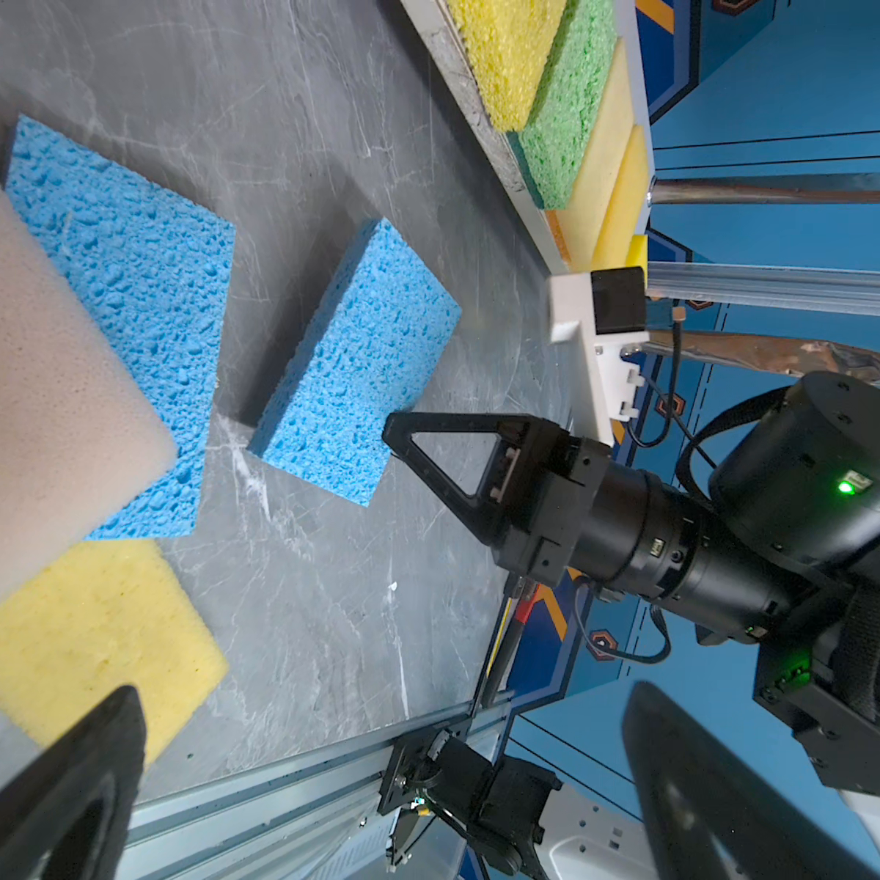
As a diptych made by cutting this image in two, which panel omits the blue sponge near (141, 248), left or right?
Answer: right
Sweeping your eyes across the image from left to right, which do you reach first, the pale yellow sponge near (513, 47) or the blue sponge near (141, 248)?
Answer: the blue sponge
Treating the image as a 2D array with row 0 at the bottom, is the pale yellow sponge near (513, 47) in a higher-numbered row than the blue sponge near (141, 248)?
Answer: yes
In the camera image, does the pale yellow sponge near (513, 47) fail to be on the gripper's left?
Answer: yes
